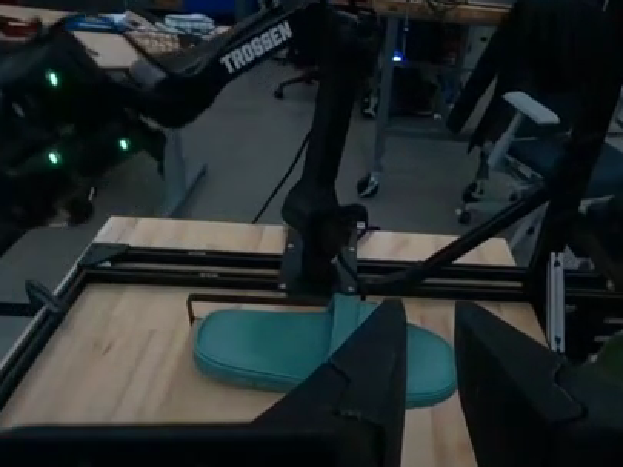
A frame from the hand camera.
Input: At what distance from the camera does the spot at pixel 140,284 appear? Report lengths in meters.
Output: Roughly 0.842 m.
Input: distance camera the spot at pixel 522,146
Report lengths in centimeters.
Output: About 197.8 cm from the camera.
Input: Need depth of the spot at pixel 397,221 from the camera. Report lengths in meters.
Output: The camera is 2.464 m from the spot at pixel 397,221.
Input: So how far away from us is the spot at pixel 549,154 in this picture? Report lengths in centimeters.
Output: 188.2 cm from the camera.
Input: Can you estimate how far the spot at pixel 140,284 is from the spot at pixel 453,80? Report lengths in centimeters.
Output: Roughly 278.6 cm.
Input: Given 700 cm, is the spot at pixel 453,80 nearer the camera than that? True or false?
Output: True.
